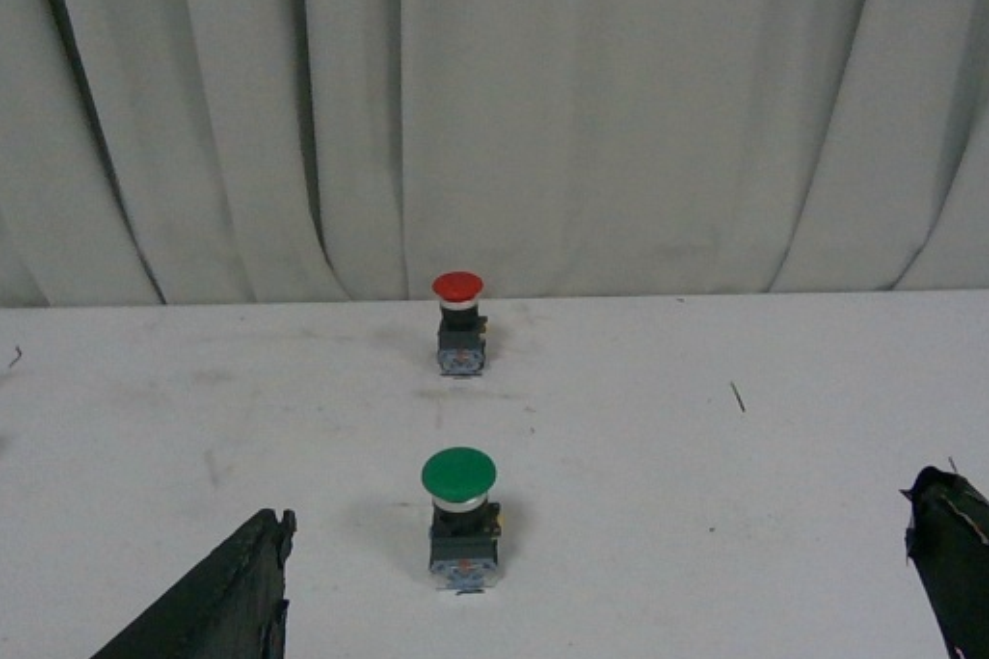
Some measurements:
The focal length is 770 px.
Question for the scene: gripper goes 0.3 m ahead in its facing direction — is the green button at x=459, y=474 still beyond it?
no
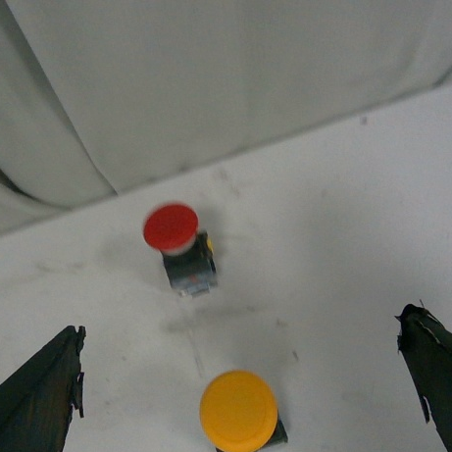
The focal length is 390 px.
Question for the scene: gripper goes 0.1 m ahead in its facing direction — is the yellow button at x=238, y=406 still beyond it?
no
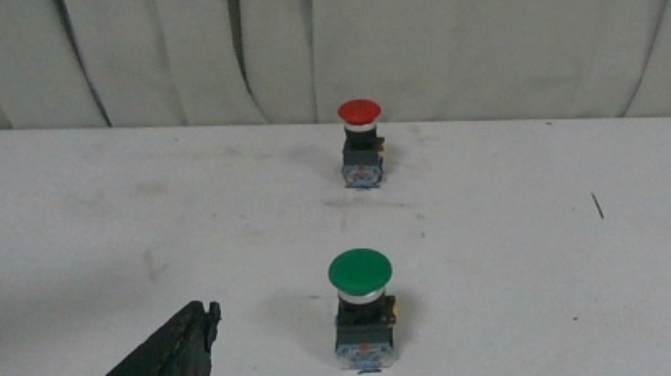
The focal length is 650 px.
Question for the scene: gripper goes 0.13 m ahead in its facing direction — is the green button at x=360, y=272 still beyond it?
yes
